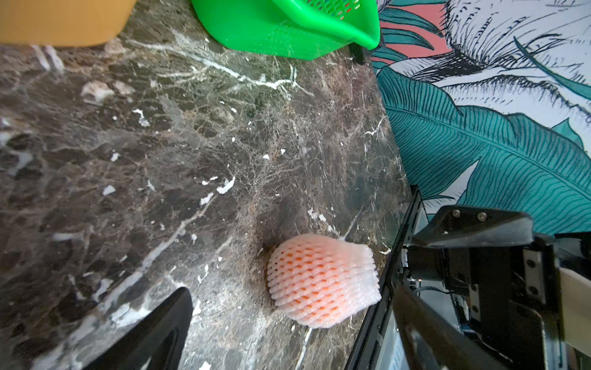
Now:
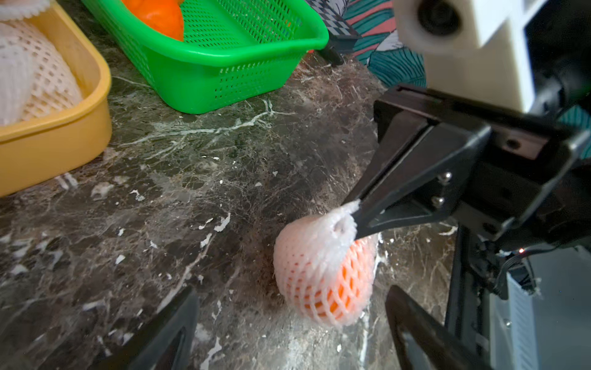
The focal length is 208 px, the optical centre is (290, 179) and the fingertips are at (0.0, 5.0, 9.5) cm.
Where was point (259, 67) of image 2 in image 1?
[313, 37]
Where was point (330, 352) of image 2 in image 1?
[286, 330]
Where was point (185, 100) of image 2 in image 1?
[223, 25]
